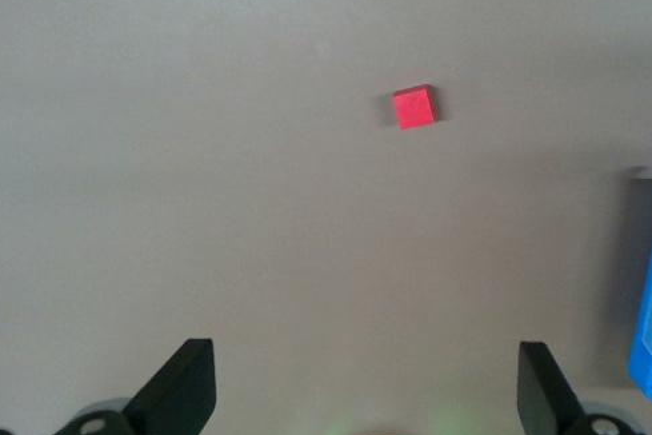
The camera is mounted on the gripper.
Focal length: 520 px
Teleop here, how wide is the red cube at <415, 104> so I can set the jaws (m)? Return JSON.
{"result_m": 0.040}
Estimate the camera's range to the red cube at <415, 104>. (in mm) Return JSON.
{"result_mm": 532}
